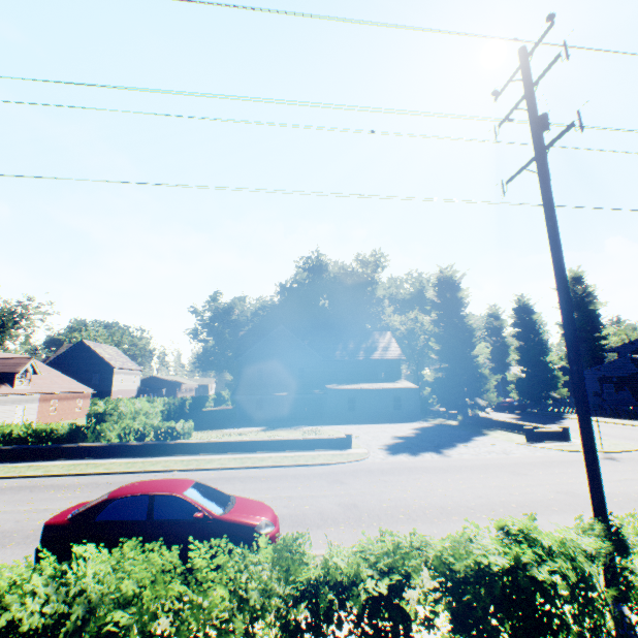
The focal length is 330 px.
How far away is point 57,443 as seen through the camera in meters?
18.9

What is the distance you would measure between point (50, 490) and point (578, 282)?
80.5 m

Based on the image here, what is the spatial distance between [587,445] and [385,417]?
30.4 meters

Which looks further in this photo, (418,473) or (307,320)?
(307,320)

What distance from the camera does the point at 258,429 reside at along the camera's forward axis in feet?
96.8

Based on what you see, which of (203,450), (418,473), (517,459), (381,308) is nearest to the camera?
(418,473)

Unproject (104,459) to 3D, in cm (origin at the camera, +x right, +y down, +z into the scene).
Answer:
(-1152, 758, 1772)

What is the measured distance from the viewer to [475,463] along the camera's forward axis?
16.4 meters

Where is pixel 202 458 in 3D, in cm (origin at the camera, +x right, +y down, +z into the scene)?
(-621, 748, 1764)

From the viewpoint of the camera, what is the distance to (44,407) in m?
36.4

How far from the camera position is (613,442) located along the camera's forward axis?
2089 centimetres

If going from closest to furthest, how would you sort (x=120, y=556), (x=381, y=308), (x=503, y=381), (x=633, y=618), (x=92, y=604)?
(x=92, y=604)
(x=120, y=556)
(x=633, y=618)
(x=381, y=308)
(x=503, y=381)

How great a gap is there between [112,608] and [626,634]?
21.1ft

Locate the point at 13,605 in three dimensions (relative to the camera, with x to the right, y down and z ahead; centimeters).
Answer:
(-323, 304, 349)

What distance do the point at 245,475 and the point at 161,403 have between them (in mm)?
22386

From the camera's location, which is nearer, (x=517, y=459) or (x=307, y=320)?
(x=517, y=459)

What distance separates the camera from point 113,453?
727 inches

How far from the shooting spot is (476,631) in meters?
4.00

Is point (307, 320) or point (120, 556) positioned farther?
point (307, 320)

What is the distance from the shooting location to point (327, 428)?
2956 cm

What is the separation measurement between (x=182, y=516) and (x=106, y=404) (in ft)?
55.7

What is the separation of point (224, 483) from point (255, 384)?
86.0ft

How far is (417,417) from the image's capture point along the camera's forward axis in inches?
1416
